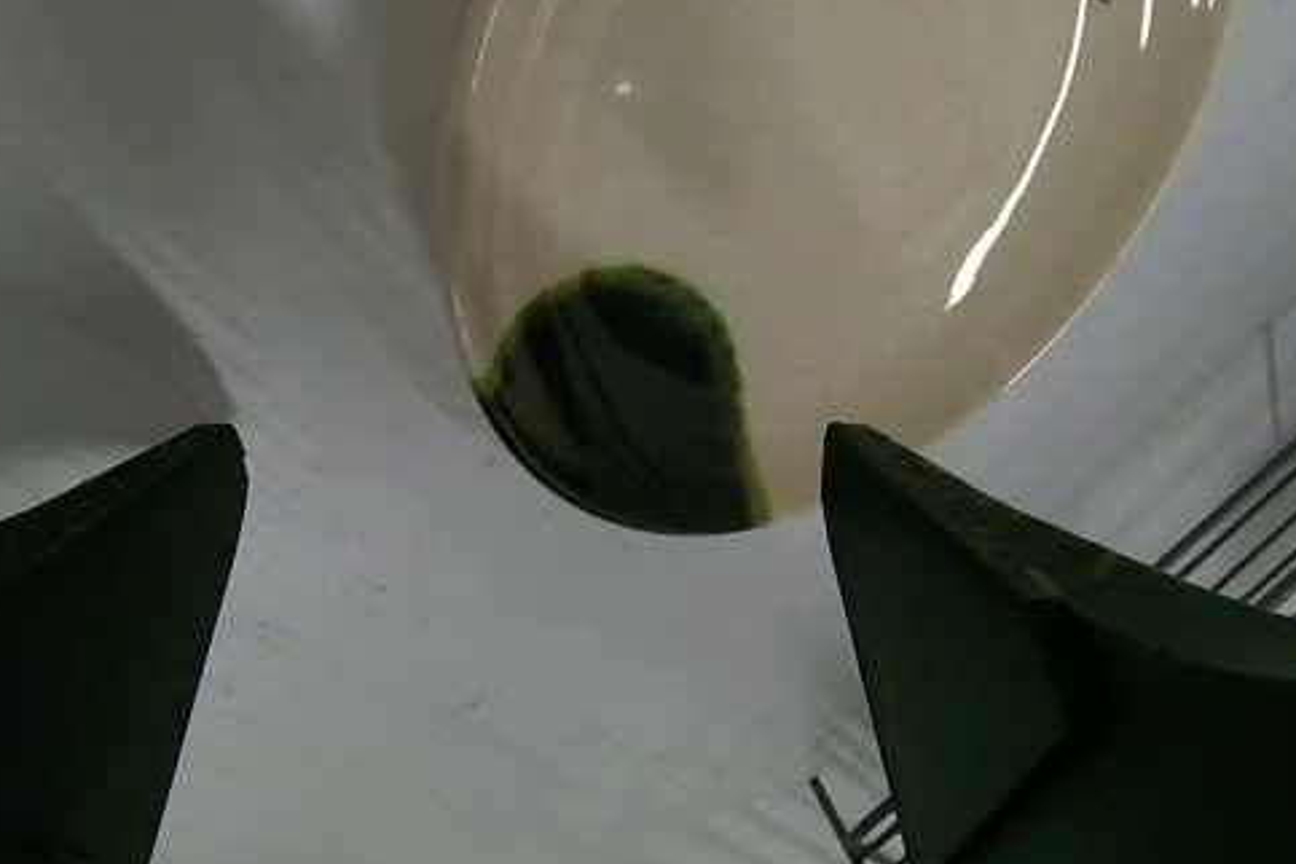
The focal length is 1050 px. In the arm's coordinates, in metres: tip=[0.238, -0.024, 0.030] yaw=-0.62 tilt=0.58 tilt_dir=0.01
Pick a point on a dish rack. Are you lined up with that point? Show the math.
Dish rack: at (1283, 546)
Where the gripper would land: (509, 427)
Offset right in the image ~ 0.320 m
Offset up in the image ~ -0.186 m
Image right, in the arm's axes = (cos(yaw), sin(yaw)) = (cos(-0.62), sin(-0.62)) = (0.814, -0.581)
Image up, in the arm's axes = (-sin(yaw), cos(yaw)) = (0.581, 0.814)
Move = offset right * image right + offset up * image up = 0.320 * (0.814, -0.581) + (-0.186) * (0.581, 0.814) = (0.152, -0.337) m
Goal = tip + move = (0.238, -0.024) + (0.152, -0.337) = (0.390, -0.361) m
Distance to move = sqrt(0.152**2 + (-0.337)**2) = 0.370 m
Lined up (within 0.02 m)? 0.370 >= 0.02, so no
